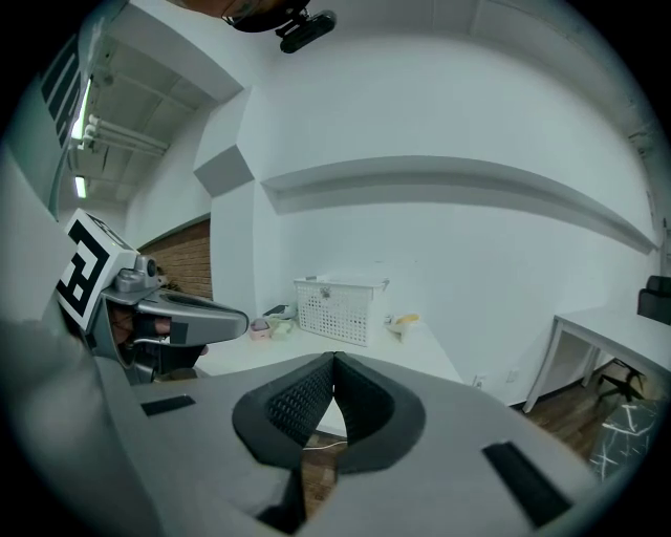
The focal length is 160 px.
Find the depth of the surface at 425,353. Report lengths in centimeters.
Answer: 43.0 centimeters
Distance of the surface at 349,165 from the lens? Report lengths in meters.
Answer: 0.626 meters
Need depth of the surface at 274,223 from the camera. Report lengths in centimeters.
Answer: 85.5 centimeters
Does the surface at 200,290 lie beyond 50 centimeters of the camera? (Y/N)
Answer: Y
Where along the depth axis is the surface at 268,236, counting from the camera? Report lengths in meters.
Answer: 0.819 meters
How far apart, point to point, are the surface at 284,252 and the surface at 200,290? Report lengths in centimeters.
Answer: 98.3 centimeters
